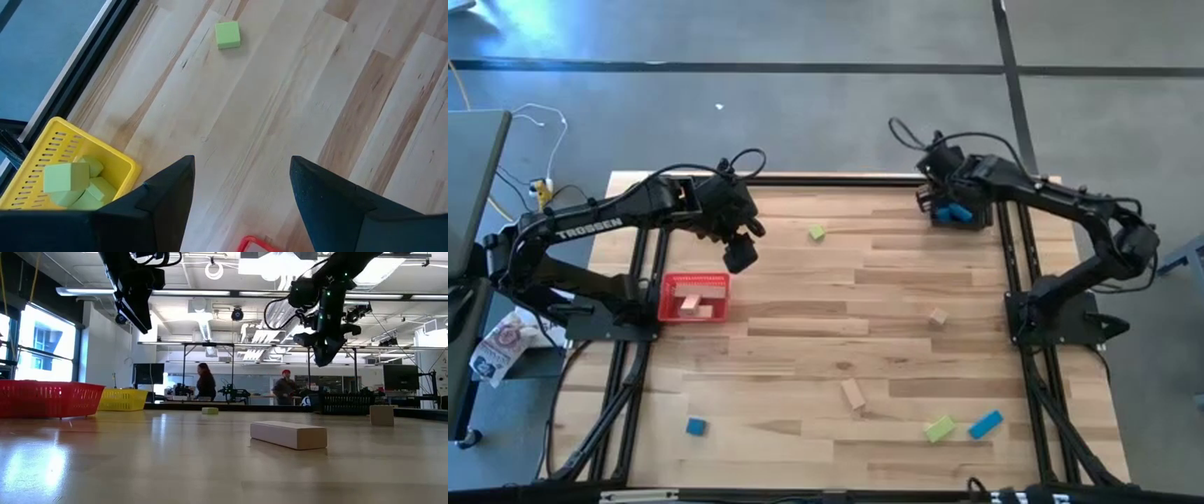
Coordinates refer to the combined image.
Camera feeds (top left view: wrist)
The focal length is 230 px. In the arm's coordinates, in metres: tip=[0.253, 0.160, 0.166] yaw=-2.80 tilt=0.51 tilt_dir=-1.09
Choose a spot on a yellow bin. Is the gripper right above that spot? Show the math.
Yellow bin: at (71, 176)
Spot straight below the gripper: (245, 165)
Offset right in the picture ≈ -0.183 m
Offset up in the picture ≈ -0.011 m
Picture right, in the arm's axes = (cos(yaw), sin(yaw)) = (cos(-2.80), sin(-2.80)) = (-0.942, -0.335)
Picture up, in the arm's axes = (-sin(yaw), cos(yaw)) = (0.335, -0.942)
Move = offset right × picture right + offset up × picture up = -0.183 × (-0.942, -0.335) + (-0.011) × (0.335, -0.942) = (0.169, 0.072) m
New position = tip + move = (0.253, 0.160) + (0.169, 0.072) = (0.422, 0.232) m
Distance to move = √(0.169² + 0.072²) = 0.184 m
Lined up (within 0.02 m)? 0.184 ≥ 0.02, so no
